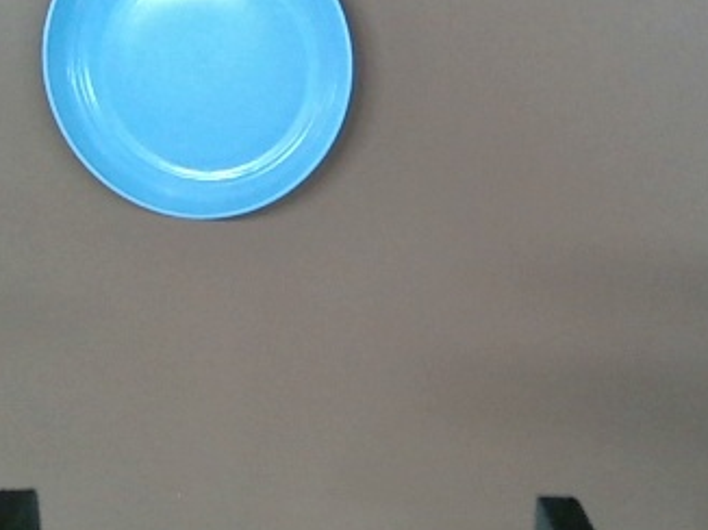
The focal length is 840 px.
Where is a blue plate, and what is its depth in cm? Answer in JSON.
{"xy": [198, 59], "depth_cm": 55.1}
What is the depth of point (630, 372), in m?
0.587
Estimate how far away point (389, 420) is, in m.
0.600
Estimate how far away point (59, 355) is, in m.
0.600
